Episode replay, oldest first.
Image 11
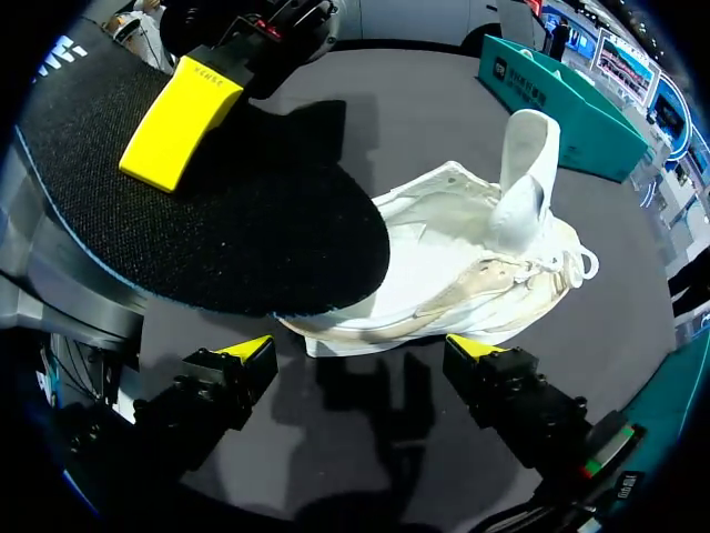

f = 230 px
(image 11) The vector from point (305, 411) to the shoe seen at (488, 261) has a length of 0.18 m.
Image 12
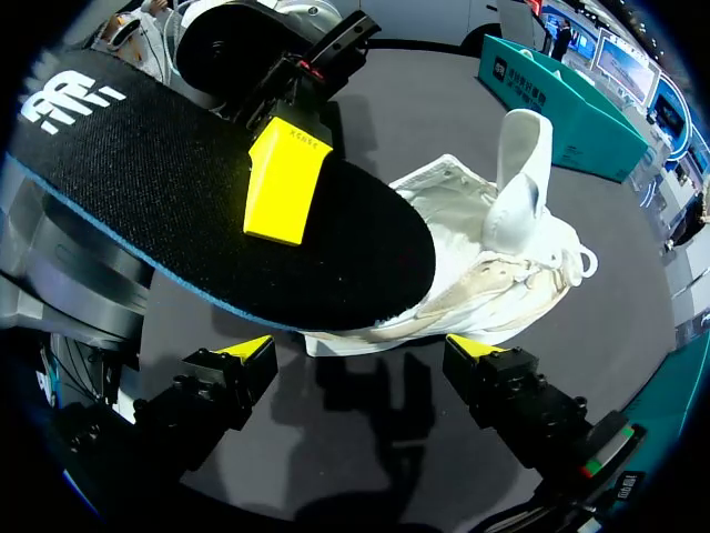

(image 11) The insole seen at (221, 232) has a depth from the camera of 0.06 m.
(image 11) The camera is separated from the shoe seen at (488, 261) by 0.09 m.
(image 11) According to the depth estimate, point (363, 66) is 0.48 m from the camera.
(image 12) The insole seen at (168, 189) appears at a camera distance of 0.05 m.
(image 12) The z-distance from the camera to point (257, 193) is 0.07 m.
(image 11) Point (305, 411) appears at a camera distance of 0.16 m.
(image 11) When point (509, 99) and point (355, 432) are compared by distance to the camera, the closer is point (355, 432).
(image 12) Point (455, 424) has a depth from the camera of 0.15 m.
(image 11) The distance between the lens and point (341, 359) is 0.18 m.
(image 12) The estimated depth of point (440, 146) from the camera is 0.30 m.
